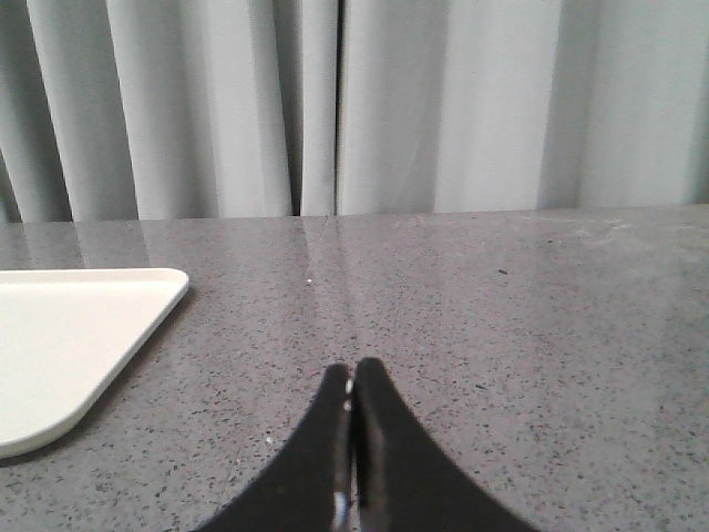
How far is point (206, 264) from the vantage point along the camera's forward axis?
1.661 ft

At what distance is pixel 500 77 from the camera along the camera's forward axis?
23.68 inches

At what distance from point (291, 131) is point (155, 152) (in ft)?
0.53

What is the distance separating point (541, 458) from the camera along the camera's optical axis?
248 millimetres

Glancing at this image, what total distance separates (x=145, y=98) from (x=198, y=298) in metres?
0.30

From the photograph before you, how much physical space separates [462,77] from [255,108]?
0.23m

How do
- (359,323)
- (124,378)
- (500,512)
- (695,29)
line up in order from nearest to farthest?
1. (500,512)
2. (124,378)
3. (359,323)
4. (695,29)

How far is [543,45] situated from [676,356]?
0.37 meters

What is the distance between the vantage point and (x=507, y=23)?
582 millimetres

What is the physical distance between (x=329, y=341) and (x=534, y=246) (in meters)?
0.25

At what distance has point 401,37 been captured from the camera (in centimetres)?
59.0

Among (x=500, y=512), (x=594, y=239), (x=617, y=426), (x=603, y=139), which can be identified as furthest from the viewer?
(x=603, y=139)

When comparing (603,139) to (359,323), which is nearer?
(359,323)

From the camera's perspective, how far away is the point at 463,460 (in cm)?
24.9

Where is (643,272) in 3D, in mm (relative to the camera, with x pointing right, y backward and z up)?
(237, -447, -15)

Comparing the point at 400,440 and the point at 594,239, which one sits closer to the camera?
the point at 400,440

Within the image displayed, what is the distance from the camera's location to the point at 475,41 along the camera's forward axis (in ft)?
1.97

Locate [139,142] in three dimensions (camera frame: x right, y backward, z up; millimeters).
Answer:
(-243, -630, 127)

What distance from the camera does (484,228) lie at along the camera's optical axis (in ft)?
1.88

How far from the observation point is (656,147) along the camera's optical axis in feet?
2.02

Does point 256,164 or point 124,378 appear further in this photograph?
point 256,164

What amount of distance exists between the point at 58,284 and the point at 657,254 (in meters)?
0.51

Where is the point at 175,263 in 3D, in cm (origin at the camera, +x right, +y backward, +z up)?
(-16.5, -51.3, -0.9)
